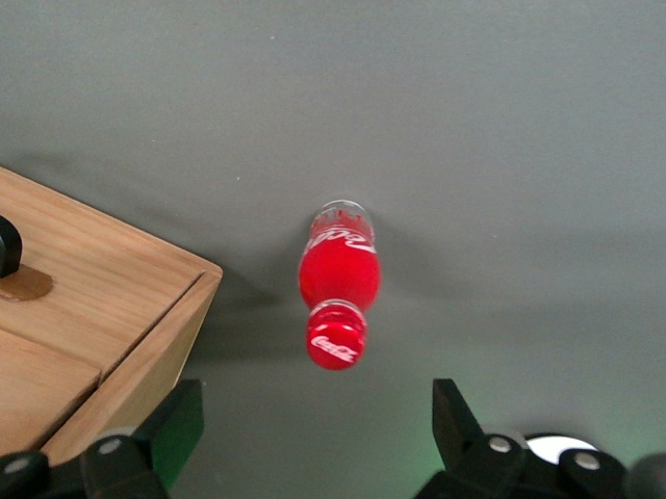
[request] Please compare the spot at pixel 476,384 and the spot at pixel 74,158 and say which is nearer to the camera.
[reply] the spot at pixel 74,158
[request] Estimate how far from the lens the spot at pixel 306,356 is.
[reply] 40.2 cm
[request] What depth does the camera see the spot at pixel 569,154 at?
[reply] 33.2 cm
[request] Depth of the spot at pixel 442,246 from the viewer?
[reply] 36.1 cm
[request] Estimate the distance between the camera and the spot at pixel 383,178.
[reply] 33.9 cm
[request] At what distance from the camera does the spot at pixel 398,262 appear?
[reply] 36.6 cm
